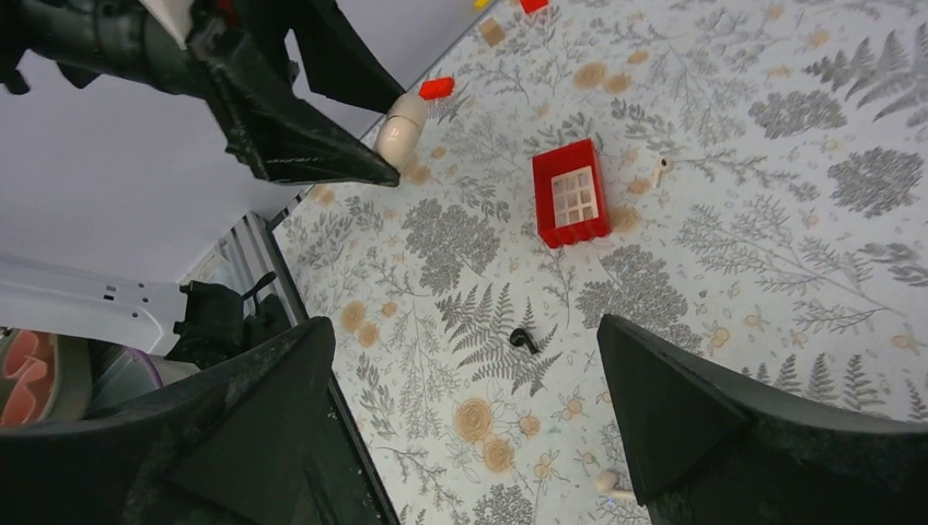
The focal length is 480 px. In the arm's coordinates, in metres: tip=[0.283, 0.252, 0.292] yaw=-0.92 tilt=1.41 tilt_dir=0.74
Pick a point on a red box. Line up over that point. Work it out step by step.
Red box: pixel (571, 208)
Where the gripper would land: (643, 449)
Gap right in the picture ≈ -0.029 m
Gap up in the picture ≈ 0.237 m
Picture right, in the arm's axes = (cos(yaw), sin(yaw)) = (cos(-0.92), sin(-0.92)) = (0.606, -0.796)
Picture up, in the arm's axes = (-sin(yaw), cos(yaw)) = (0.796, 0.606)
Move = gap right × picture right + gap up × picture up = -0.029 × (0.606, -0.796) + 0.237 × (0.796, 0.606) = (0.171, 0.167) m
New position = tip + move = (0.283, 0.252) + (0.171, 0.167) = (0.454, 0.419) m
Length of the move = √(0.171² + 0.167²) = 0.239 m
Lined up to begin with (within 0.02 m)? 0.239 ≥ 0.02, so no
